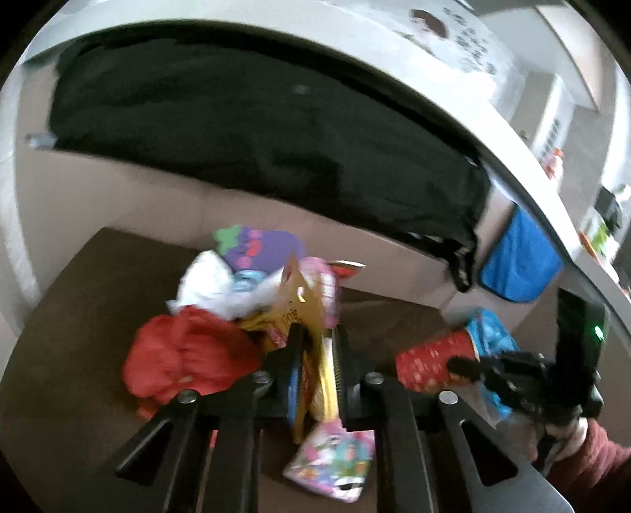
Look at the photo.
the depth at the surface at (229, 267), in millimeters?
267 millimeters
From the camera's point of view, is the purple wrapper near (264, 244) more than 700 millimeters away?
No
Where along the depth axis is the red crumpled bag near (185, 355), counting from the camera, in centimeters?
13.0 centimeters
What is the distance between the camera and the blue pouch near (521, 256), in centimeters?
35.5 centimeters
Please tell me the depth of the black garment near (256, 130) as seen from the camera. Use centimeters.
21.1 centimeters
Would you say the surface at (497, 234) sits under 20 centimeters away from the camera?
No
